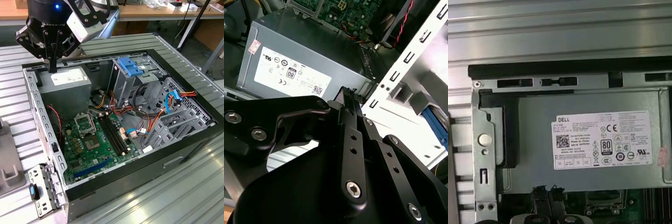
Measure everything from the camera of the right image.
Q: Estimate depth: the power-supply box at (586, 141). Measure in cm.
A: The power-supply box at (586, 141) sits about 21.7 centimetres away.
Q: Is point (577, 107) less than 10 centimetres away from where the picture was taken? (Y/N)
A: N
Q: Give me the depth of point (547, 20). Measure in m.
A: 0.372 metres or so.
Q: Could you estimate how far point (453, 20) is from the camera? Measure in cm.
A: Close to 36.1 centimetres.
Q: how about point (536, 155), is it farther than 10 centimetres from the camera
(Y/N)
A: Y
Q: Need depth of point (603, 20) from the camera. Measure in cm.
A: The camera is 37.8 centimetres from point (603, 20).
